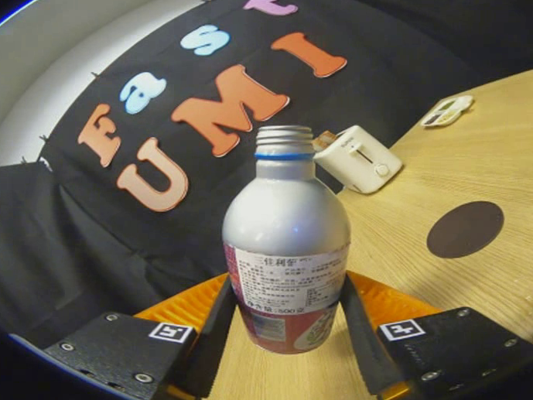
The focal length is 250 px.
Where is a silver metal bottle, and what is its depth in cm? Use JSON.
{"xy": [286, 223], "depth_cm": 10.0}
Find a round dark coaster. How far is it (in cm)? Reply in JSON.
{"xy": [465, 229], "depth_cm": 23.4}
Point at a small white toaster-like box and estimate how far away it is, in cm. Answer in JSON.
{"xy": [360, 159], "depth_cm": 55.4}
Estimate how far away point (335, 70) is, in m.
0.865
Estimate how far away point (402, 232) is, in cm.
35.2
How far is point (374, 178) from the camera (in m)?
0.545
